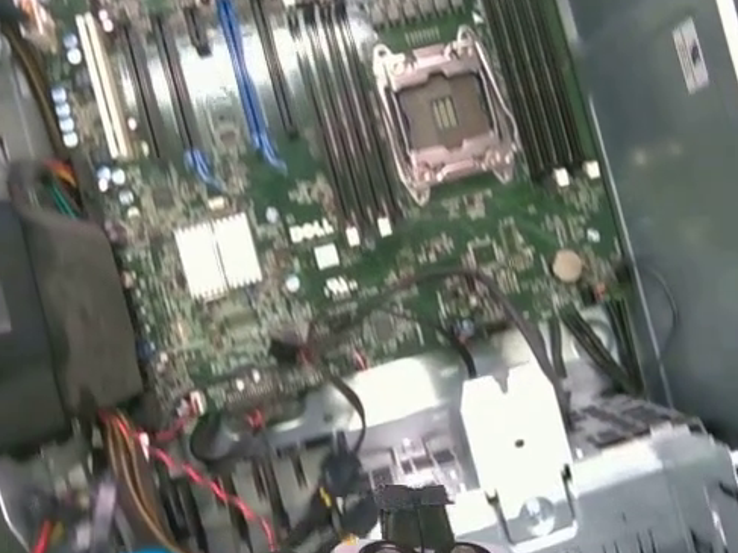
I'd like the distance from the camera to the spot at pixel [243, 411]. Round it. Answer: approx. 36 cm
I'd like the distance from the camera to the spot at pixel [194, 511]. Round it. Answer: approx. 30 cm
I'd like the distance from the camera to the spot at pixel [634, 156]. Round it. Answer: approx. 35 cm
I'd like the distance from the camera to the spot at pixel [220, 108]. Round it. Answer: approx. 37 cm
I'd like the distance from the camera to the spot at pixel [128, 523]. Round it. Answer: approx. 26 cm
